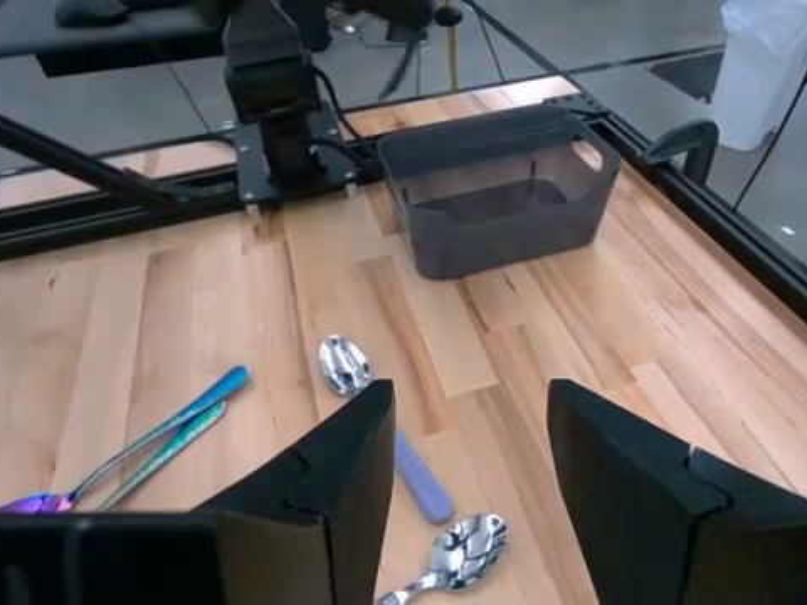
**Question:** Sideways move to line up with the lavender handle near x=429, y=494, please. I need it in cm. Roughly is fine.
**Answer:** Left: 1 centimeter

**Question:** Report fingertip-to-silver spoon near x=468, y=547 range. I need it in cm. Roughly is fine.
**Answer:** Roughly 23 centimeters

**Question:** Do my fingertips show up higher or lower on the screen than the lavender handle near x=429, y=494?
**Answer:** Higher

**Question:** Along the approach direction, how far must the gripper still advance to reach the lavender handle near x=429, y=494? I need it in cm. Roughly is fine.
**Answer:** Roughly 18 centimeters

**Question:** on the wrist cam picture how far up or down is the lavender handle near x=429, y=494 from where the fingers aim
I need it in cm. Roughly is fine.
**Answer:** Down: 18 centimeters

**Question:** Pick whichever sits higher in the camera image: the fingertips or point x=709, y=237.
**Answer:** Point x=709, y=237

